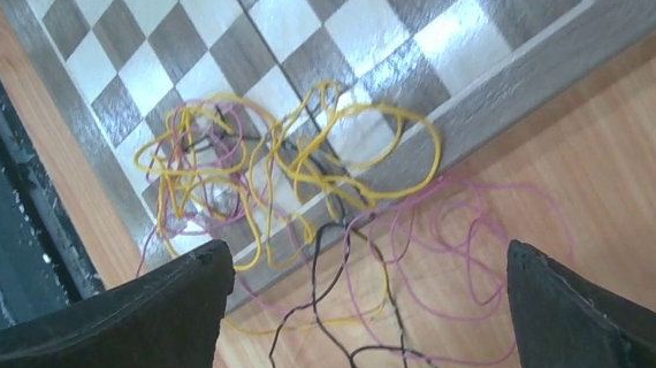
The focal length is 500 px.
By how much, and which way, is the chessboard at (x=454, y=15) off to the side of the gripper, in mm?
Around 34 mm to the right.
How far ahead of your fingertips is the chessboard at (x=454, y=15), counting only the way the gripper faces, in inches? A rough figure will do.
About 4 in.
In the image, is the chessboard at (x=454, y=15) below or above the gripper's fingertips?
The chessboard at (x=454, y=15) appears above the gripper's fingertips in the image.
